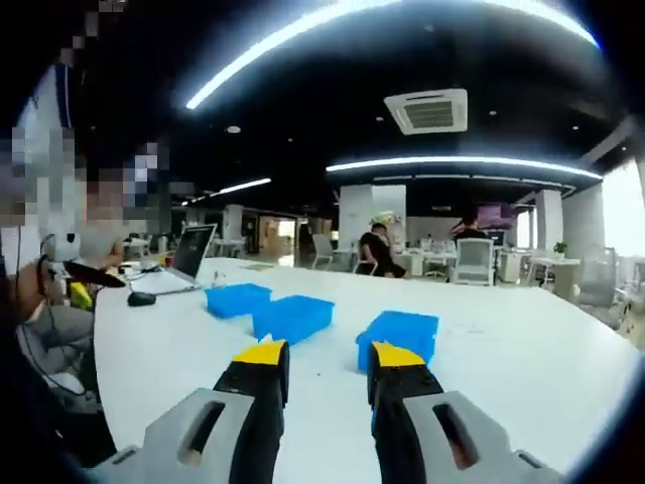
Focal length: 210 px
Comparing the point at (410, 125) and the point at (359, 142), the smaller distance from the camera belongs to the point at (410, 125).
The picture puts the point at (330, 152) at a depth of 3.67 m.
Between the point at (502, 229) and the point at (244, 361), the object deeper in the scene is the point at (502, 229).
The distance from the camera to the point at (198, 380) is 0.21 m.
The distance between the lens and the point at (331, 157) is 3.87 m.
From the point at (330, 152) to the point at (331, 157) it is 0.21 m.
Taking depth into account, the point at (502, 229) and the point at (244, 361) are 3.26 m apart.
